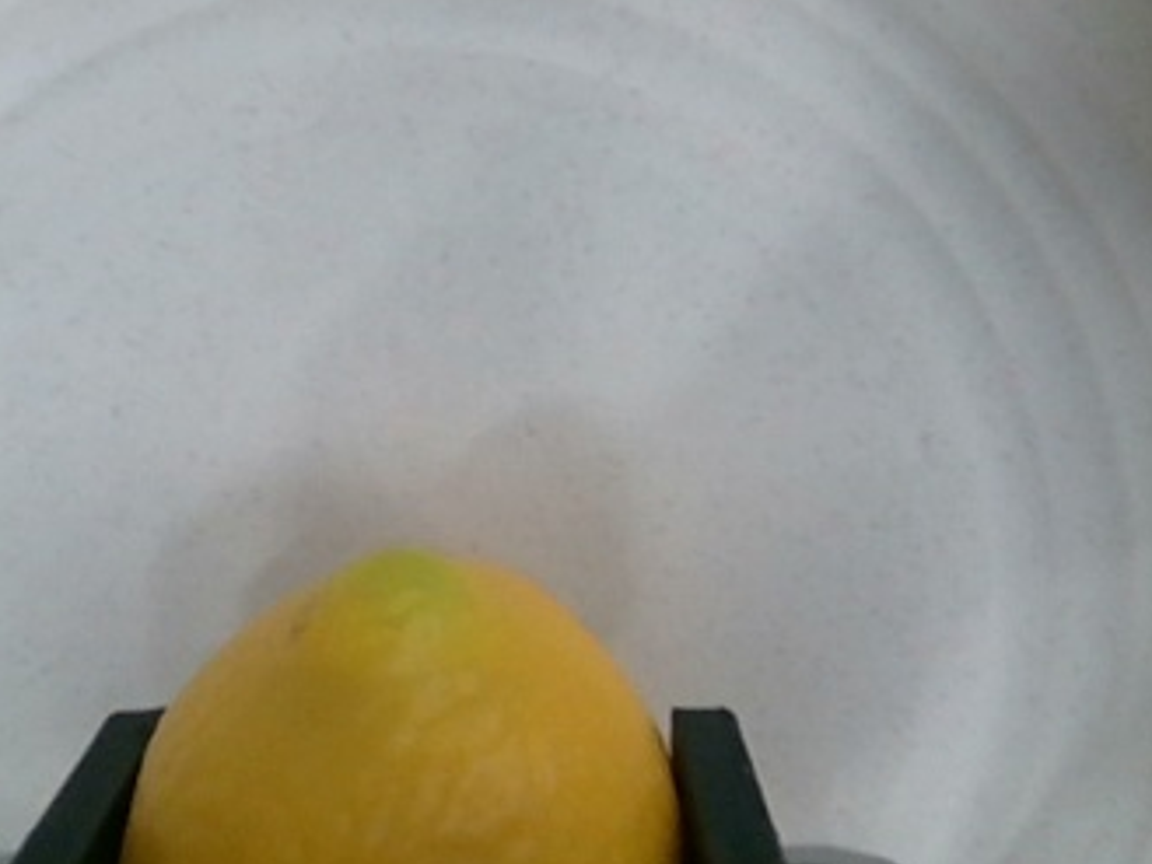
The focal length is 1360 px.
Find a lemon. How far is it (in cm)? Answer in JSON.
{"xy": [404, 848], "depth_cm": 11.5}
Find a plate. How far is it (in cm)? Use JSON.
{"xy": [285, 103], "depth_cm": 15.6}
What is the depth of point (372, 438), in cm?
15.8
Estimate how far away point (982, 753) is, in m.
0.166
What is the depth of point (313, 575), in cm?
16.3
